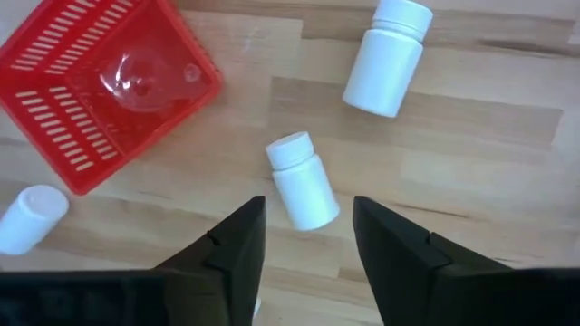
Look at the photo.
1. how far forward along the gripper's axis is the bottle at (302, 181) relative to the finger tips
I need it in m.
Roughly 0.105m ahead of the tips.
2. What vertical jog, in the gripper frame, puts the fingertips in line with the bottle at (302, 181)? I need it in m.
It's 0.036m down in the gripper's frame.
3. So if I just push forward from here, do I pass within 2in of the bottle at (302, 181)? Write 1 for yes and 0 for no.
1
